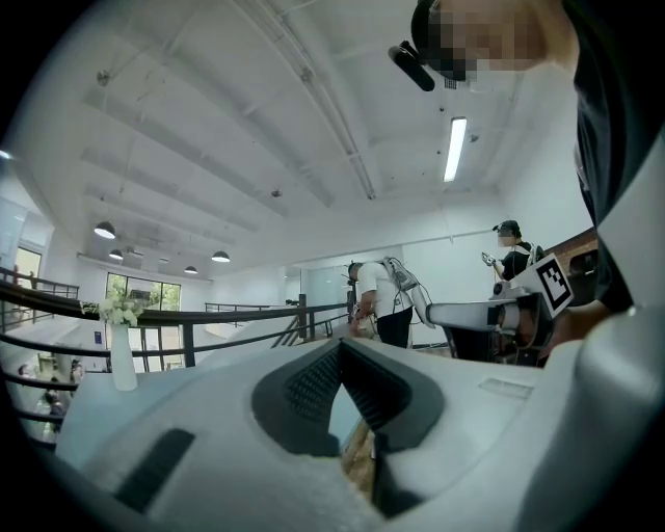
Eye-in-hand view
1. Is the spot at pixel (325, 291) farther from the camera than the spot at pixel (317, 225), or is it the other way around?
The spot at pixel (325, 291), by depth.
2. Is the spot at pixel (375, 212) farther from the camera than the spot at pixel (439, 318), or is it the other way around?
The spot at pixel (375, 212), by depth.
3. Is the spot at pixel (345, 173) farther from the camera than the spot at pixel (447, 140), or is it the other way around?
The spot at pixel (345, 173), by depth.
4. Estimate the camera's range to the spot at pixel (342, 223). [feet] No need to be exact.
Depth: 13 ft.
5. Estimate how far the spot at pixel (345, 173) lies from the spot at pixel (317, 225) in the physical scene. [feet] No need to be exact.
Close to 5 ft.
